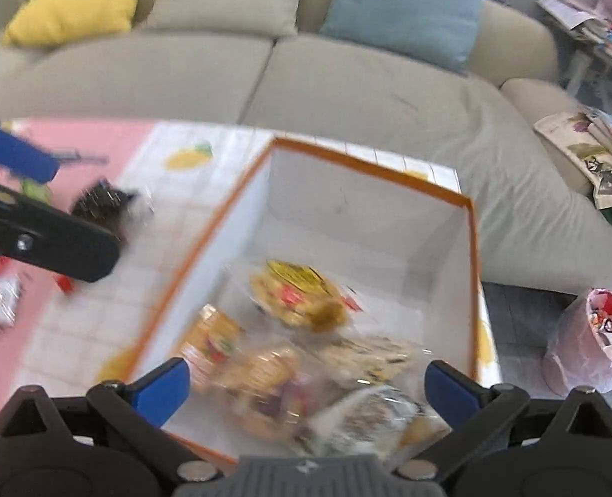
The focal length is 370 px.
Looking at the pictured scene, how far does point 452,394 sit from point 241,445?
228 mm

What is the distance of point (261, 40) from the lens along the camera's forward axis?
35.03 inches

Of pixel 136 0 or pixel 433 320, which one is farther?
pixel 136 0

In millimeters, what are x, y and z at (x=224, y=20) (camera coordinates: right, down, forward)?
(-221, -623, 865)

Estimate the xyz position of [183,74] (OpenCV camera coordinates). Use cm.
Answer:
(-25.7, -36.9, 69.9)

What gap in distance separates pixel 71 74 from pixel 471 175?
0.906 metres

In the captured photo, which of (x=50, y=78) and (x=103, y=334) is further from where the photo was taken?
(x=50, y=78)

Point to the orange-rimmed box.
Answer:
(470,257)

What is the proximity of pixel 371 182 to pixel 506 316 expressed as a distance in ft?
2.423

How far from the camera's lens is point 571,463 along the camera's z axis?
0.047m

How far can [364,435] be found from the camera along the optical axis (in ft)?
0.750

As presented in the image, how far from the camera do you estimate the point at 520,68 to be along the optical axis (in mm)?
1045

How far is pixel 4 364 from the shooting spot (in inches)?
10.69

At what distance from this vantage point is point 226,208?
299 millimetres

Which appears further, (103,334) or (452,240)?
(452,240)

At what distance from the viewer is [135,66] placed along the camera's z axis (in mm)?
710

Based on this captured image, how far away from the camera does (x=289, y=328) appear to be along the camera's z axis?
0.976 ft

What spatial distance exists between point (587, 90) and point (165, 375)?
5.352 ft
